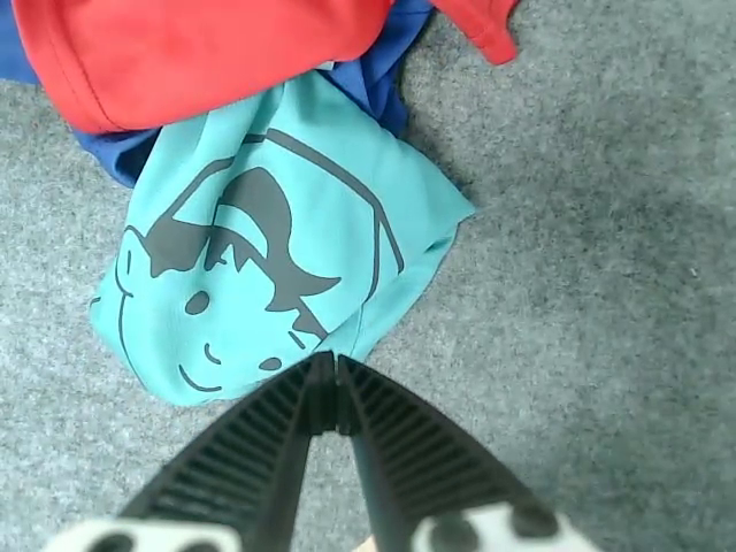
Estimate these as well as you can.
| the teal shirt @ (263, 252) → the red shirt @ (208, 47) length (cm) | 7.5 |
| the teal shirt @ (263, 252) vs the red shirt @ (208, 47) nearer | red shirt |
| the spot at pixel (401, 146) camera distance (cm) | 20.8 |
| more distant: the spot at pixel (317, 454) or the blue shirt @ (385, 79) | spot at pixel (317, 454) |
